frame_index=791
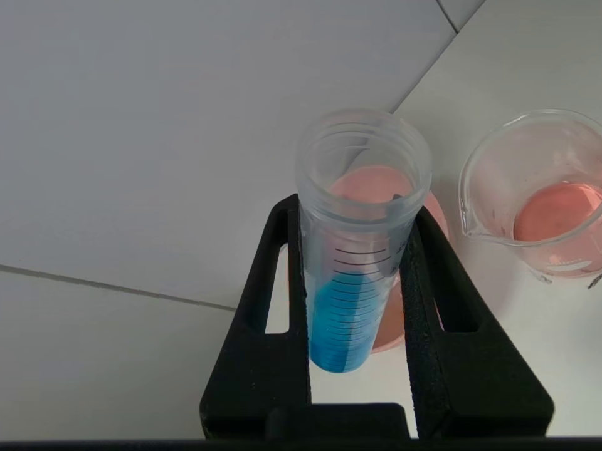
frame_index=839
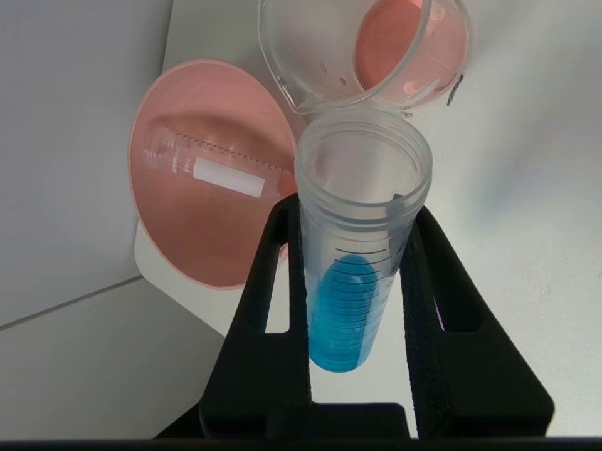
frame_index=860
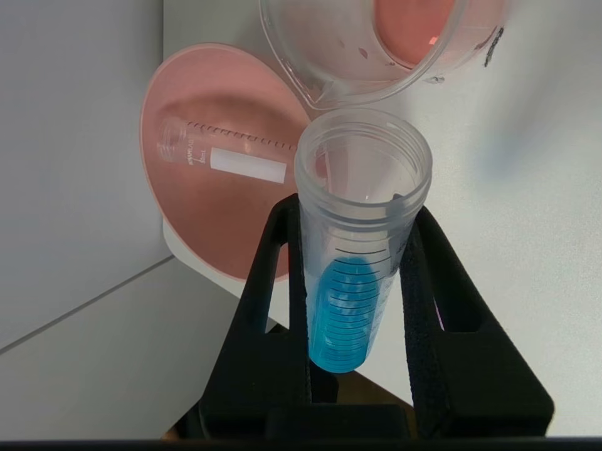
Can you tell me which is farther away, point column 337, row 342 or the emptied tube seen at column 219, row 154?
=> emptied tube seen at column 219, row 154
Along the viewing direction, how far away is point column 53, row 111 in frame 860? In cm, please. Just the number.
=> 28.6
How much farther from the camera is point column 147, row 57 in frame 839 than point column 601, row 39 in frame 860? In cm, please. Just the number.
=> 16.1
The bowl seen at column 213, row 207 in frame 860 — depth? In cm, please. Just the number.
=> 31.2
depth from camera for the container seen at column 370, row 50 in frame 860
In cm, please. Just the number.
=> 22.4
